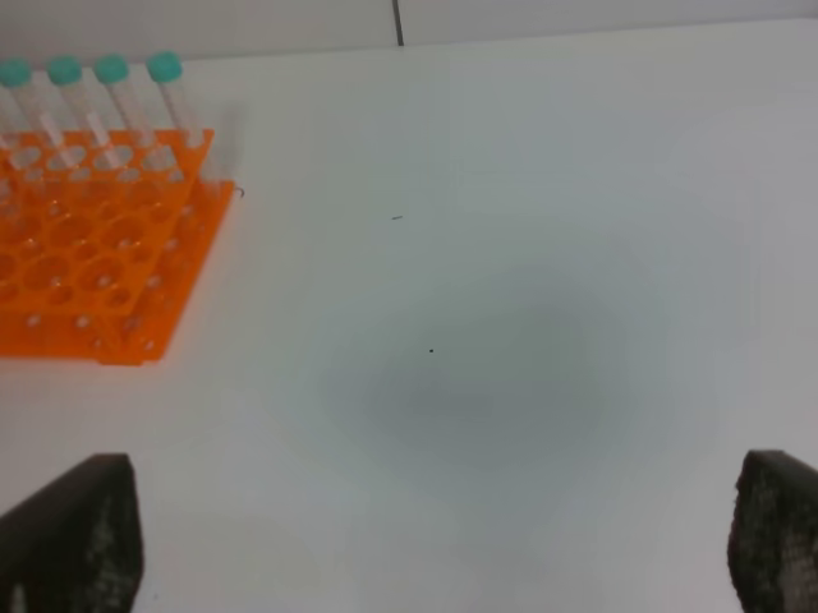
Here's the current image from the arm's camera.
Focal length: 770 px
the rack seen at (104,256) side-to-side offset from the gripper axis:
188 mm left
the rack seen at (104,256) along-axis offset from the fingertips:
354 mm
